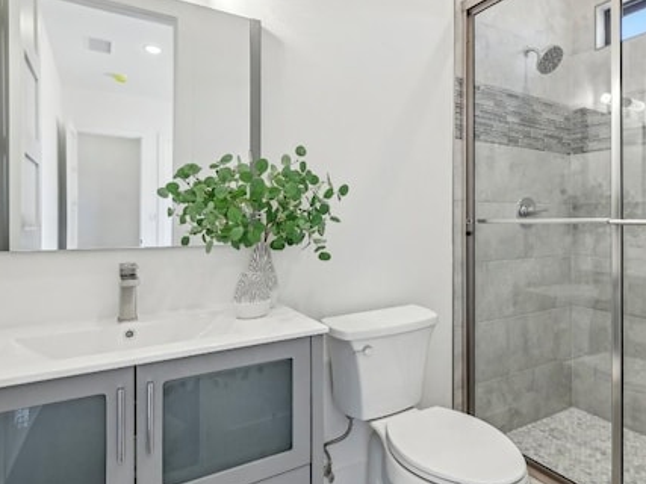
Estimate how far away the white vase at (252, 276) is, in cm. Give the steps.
Edge pixels: (265, 243), (249, 318)
Physical size ≈ 23.2 cm
Size in the image = √((265 − 249)² + (318 − 243)²) = 77 px
Focal length ≈ 460 px
Depth = focal length × physical size ÷ size in the image = 460 × 23.2 ÷ 77 = 138.6 cm
